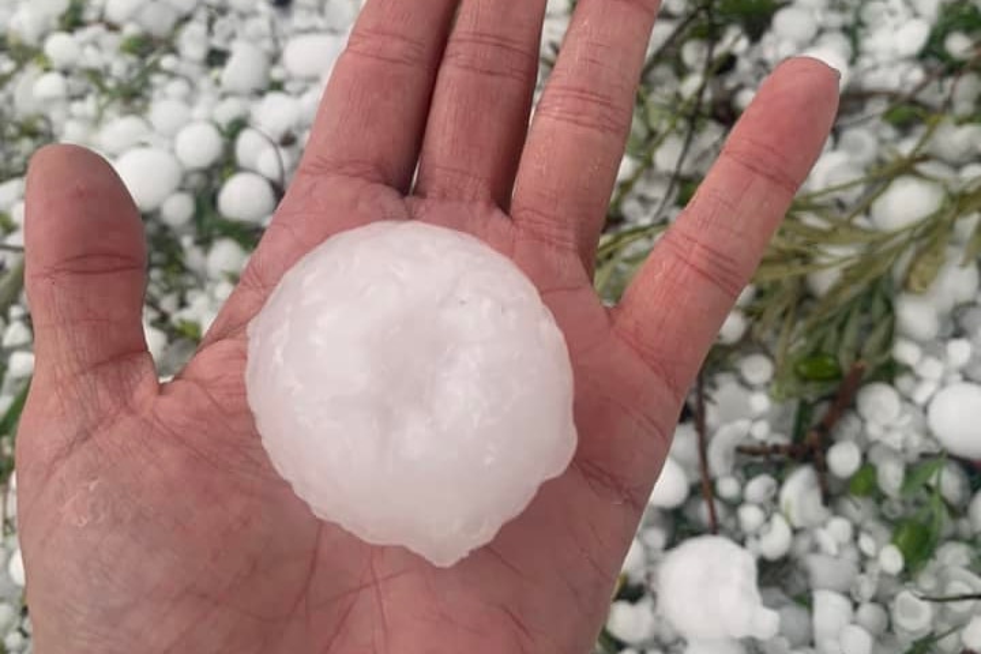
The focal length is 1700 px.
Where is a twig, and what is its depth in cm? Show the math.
Position in the image: (705, 454)
Endpoints: (699, 372), (713, 533)
Apparent size = √((713 − 699)² + (533 − 372)²) = 162 px
Actual size ≈ 4.1 cm
Depth = focal length × actual size / apparent size = 1700 × 4.1 / 162 = 43.0 cm
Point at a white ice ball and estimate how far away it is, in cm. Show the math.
Position in the image: (412, 386)
Endpoints: (305, 258), (515, 514)
Apparent size = √((515 − 305)² + (514 − 258)²) = 331 px
Actual size ≈ 6.7 cm
Depth = focal length × actual size / apparent size = 1700 × 6.7 / 331 = 34.4 cm
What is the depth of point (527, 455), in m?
0.34
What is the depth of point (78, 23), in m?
0.52
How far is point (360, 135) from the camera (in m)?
0.39
